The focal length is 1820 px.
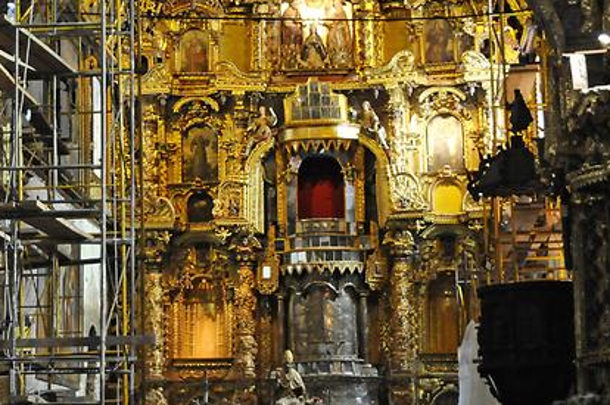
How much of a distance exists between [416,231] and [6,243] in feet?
49.0

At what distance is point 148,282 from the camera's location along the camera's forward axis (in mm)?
32295

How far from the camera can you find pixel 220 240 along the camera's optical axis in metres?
32.7

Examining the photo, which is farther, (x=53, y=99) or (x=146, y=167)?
(x=146, y=167)

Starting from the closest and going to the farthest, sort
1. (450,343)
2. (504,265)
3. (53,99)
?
(53,99), (504,265), (450,343)

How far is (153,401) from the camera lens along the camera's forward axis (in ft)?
103

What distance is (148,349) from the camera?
105 feet

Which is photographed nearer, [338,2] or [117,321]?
[117,321]

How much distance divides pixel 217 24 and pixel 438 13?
406 cm

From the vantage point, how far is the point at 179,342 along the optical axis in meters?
32.5

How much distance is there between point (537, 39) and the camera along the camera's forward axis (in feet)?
86.5

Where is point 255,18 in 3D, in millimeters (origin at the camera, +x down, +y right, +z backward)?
(-3338, -893, -32888)

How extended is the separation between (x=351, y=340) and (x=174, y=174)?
4.46 m

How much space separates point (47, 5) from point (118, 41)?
139 cm

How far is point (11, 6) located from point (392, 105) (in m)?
15.9

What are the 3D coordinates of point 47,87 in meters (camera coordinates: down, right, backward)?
(-1.64, -3.67, -25.83)

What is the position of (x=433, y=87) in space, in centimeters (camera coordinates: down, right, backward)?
(-208, 233, -3295)

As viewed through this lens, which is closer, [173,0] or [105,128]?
[105,128]

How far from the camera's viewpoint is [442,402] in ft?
105

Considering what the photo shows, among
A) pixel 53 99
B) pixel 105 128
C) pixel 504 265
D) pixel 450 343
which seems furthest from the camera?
pixel 450 343

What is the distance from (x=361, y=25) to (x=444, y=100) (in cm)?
212

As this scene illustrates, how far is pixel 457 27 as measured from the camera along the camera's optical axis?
32.8 m

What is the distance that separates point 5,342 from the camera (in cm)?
1829
